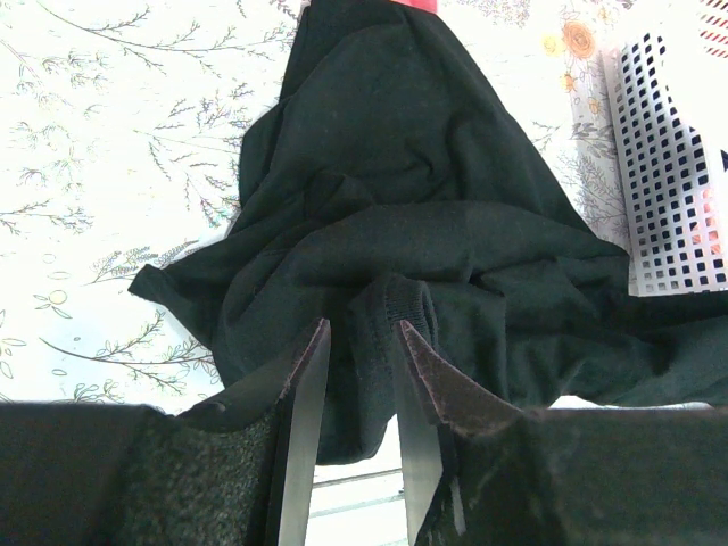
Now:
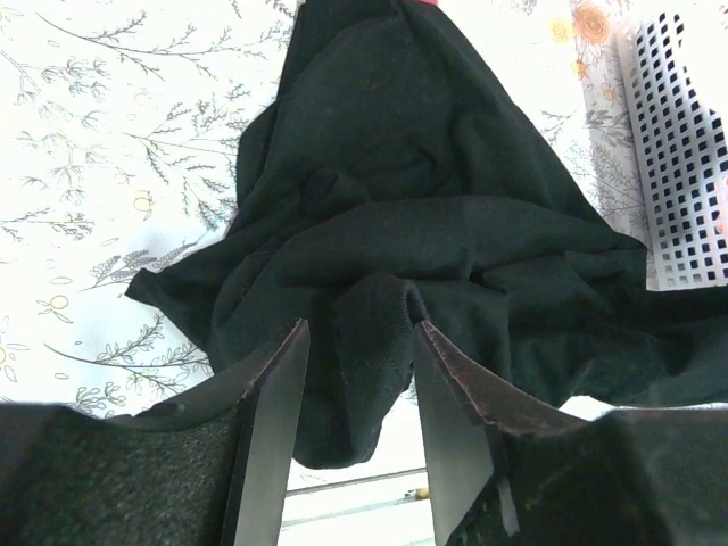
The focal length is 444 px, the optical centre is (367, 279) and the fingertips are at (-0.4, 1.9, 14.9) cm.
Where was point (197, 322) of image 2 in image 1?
[203, 319]
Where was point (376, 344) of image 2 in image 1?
[391, 342]
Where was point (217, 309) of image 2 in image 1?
[227, 307]
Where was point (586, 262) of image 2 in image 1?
[575, 267]
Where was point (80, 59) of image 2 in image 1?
[81, 51]
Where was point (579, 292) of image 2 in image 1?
[569, 296]
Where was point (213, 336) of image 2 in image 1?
[221, 333]
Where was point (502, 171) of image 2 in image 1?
[497, 177]
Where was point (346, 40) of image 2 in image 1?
[351, 45]
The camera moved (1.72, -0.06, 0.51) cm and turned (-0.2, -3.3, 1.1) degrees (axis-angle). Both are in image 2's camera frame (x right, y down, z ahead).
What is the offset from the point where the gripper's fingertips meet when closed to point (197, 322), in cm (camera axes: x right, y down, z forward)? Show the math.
Match in image 1: (203, 319)
Lens distortion: small
Without the rotation = (203, 319) rotated by (0.2, 3.3, -1.1) degrees = (232, 320)
Disparity in x = 232 - 197 = 35 px
Pixels from centre = 232 - 367 = -135 px
Depth = (focal length × move right - pixels from centre × move ahead) / disparity = (444 × 1.72 - (-135) × 0.51) / 35 = (763.68 - (-68.85)) / 35 = 832.53 / 35 = 23.8 cm
Right of the camera = (x - centre x) × depth / focal length = (197 - 367) × 23.8 / 444 = -9.1 cm
Down from the camera = (y - centre y) × depth / focal length = (322 - 279) × 23.8 / 444 = 2.3 cm
From the fingertips = (right, down, depth) - fingertips = (-9.1, 2.3, 23.8) - (-0.4, 1.9, 14.9) = (-8.7, 0.4, 8.9) cm
Would the fingertips close on that exact spot? no
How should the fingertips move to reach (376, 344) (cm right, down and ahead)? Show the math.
Match in image 1: (391, 342)
Lens distortion: small
Without the rotation = (391, 342) rotated by (0.2, 3.3, -1.1) degrees = (418, 340)
Disparity in x = 418 - 376 = 42 px
Pixels from centre = 418 - 367 = 51 px
Depth = (focal length × move right - pixels from centre × move ahead) / disparity = (444 × 1.72 - 51 × 0.51) / 42 = (763.68 - 26.01) / 42 = 737.67 / 42 = 17.6 cm
Right of the camera = (x - centre x) × depth / focal length = (376 - 367) × 17.6 / 444 = 0.4 cm
Down from the camera = (y - centre y) × depth / focal length = (344 - 279) × 17.6 / 444 = 2.6 cm
From the fingertips = (right, down, depth) - fingertips = (0.4, 2.6, 17.6) - (-0.4, 1.9, 14.9) = (0.8, 0.7, 2.7) cm
Would the fingertips close on that exact spot? no
